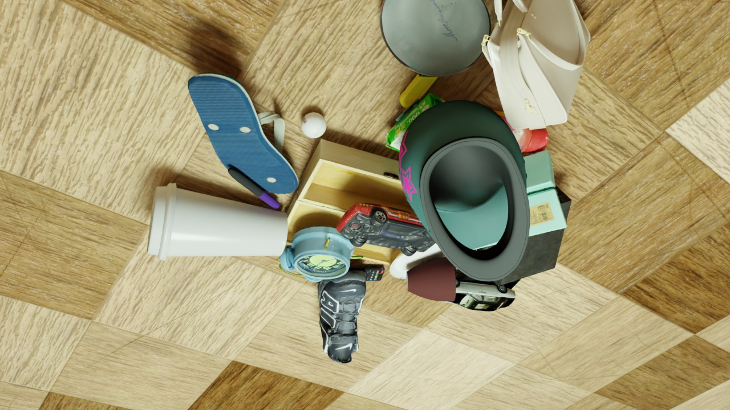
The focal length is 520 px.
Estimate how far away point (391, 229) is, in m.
0.88
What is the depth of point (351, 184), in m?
0.91
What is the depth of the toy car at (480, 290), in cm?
111.9
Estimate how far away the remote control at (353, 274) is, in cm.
108.9
